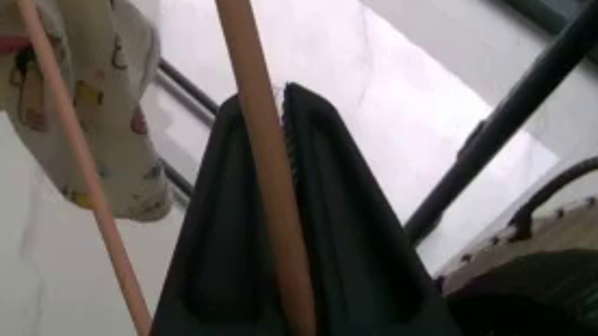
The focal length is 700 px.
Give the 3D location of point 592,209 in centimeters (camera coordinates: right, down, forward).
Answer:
(29.7, 4.0, 75.9)

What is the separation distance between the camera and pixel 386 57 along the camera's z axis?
1357mm

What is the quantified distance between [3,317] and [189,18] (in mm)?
637

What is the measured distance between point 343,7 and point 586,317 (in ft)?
2.33

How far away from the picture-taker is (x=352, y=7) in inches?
54.83

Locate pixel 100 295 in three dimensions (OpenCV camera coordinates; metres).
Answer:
(-0.306, 0.198, 1.072)

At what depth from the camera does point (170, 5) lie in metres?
1.33

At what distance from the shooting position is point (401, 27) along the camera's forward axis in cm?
139.3

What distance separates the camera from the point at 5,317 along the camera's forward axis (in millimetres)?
1034

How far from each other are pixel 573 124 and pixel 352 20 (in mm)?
450

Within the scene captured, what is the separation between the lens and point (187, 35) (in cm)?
130.5

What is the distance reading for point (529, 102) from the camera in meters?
0.62

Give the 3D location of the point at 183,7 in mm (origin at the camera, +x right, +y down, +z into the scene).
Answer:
(-223, -311, 1330)

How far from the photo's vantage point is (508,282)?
36.85 inches

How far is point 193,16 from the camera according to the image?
1.33m

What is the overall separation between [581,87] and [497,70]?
16.2cm
